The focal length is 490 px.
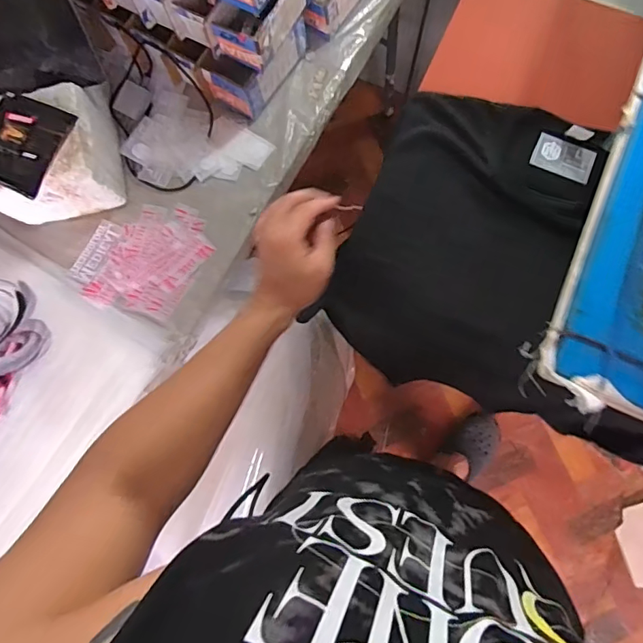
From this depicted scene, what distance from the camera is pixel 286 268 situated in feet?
1.659

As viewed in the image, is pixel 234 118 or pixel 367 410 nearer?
pixel 234 118

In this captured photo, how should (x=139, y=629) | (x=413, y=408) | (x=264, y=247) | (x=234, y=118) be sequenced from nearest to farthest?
(x=139, y=629)
(x=264, y=247)
(x=234, y=118)
(x=413, y=408)

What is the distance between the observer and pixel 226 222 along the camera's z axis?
72.3 centimetres

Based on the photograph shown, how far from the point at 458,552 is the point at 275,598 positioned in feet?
0.569

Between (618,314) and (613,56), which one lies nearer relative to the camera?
(618,314)

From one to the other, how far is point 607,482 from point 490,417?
0.354 m

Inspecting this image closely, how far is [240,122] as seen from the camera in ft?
2.408

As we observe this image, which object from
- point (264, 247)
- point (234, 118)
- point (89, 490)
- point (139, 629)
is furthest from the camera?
point (234, 118)

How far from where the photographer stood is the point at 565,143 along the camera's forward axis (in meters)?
0.536

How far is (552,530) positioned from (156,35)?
1.391 meters

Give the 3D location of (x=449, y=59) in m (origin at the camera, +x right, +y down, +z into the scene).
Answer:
(0.167, -0.342, 0.587)

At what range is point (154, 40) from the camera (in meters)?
0.693

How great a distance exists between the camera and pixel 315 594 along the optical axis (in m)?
0.260

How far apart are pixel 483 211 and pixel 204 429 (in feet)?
1.332

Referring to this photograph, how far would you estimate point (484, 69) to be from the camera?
1.903ft

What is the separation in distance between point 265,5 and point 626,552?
4.781ft

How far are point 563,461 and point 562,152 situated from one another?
100.5 centimetres

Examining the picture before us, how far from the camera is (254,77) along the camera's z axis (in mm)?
668

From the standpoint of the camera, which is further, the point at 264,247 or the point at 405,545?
the point at 264,247

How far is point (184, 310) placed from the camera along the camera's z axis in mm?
704

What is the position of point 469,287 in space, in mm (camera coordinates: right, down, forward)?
(204, -50, 646)

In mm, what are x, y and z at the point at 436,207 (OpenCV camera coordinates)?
(149, -148, 599)
